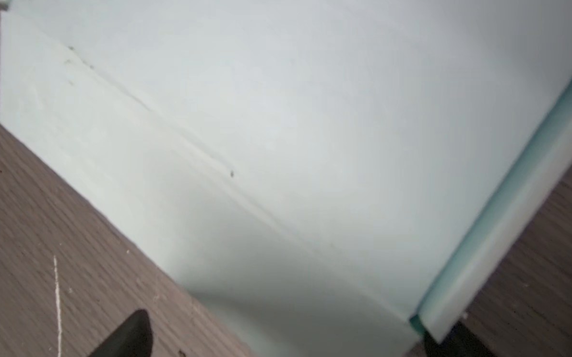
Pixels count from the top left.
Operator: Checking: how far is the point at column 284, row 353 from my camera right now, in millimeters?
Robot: 90mm, roughly.
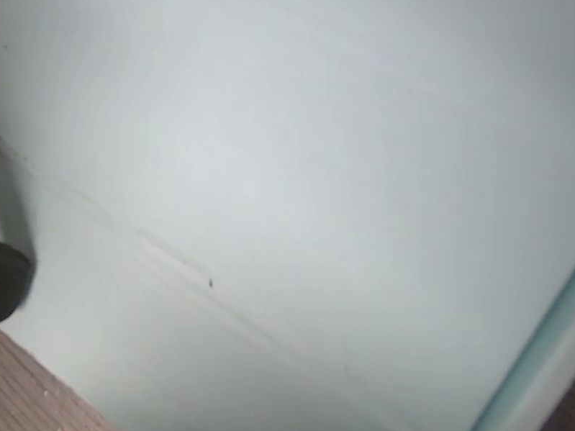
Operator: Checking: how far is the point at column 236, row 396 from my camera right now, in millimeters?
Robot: 95mm, roughly.
